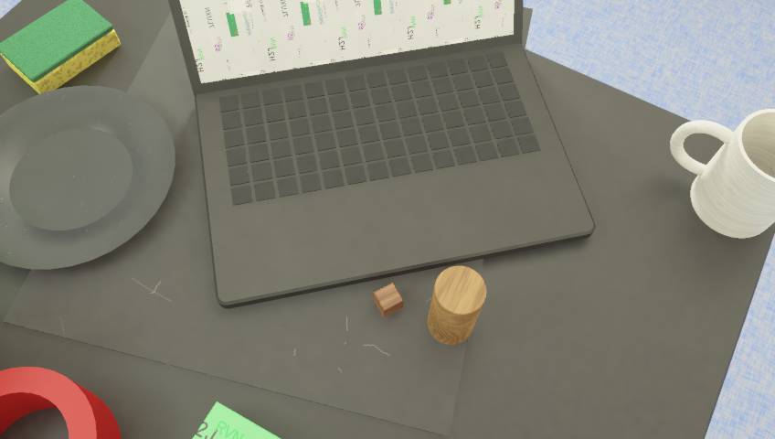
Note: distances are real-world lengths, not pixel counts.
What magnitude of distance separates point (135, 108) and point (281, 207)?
0.165 metres

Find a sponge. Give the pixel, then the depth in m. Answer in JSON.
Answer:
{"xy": [59, 45], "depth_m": 0.599}

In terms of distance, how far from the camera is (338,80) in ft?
1.973

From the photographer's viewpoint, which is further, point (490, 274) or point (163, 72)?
point (163, 72)

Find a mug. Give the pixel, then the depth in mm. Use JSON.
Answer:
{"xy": [732, 176], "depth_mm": 505}

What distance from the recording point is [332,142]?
57.0cm

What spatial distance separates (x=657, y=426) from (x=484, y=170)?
23.5cm

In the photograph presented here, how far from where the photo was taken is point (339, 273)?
1.690ft

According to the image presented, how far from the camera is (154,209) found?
0.535m

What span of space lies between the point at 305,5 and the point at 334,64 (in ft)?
0.193

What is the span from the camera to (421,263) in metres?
0.520

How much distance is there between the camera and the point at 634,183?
1.881ft

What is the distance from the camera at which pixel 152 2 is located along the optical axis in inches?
26.02

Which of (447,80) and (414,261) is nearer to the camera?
(414,261)

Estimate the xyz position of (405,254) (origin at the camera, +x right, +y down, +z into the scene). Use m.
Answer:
(0.014, 0.028, 0.523)

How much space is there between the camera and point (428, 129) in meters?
0.578

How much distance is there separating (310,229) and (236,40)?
0.180 m

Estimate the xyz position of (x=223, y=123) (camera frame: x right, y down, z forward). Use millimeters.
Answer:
(-142, -84, 577)

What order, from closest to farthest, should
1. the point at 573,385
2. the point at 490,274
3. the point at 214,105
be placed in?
1. the point at 573,385
2. the point at 490,274
3. the point at 214,105
